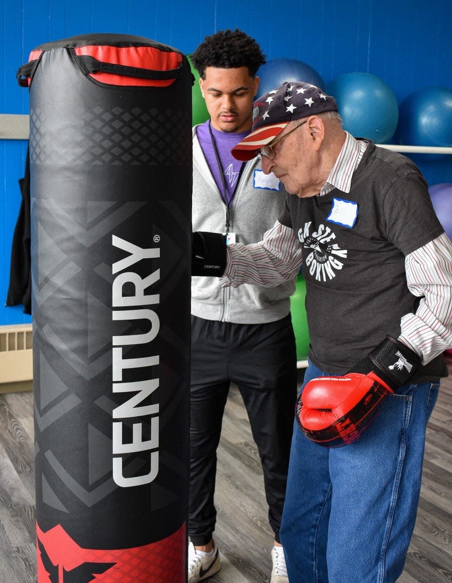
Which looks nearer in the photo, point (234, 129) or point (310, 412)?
point (310, 412)

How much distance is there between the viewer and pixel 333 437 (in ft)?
4.36

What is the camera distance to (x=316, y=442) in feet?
4.53

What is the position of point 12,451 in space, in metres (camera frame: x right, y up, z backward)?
(-1.07, -0.80, -3.12)

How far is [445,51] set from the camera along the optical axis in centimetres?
519

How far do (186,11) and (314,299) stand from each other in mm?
3283

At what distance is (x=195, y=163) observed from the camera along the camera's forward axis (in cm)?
201

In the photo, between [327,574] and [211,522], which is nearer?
[327,574]

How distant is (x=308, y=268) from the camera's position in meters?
1.55

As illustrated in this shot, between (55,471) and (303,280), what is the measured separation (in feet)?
10.5

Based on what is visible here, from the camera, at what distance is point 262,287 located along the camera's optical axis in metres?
1.97

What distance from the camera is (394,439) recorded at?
4.54ft

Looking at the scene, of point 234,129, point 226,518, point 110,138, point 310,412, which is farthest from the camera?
point 226,518

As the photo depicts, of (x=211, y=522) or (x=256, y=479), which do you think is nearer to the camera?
(x=211, y=522)

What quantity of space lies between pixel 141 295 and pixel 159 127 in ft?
0.88

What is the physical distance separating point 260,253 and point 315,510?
69 centimetres

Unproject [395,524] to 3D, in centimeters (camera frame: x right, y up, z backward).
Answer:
(38, -52, -139)

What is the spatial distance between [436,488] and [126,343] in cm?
231

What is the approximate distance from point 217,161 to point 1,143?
7.68 feet

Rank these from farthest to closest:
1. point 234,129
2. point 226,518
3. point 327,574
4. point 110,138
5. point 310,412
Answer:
1. point 226,518
2. point 234,129
3. point 327,574
4. point 310,412
5. point 110,138

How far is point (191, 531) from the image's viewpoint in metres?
2.11

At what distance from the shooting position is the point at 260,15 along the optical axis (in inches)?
173

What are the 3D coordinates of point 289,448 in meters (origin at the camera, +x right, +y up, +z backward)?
(0.21, -0.52, -2.07)
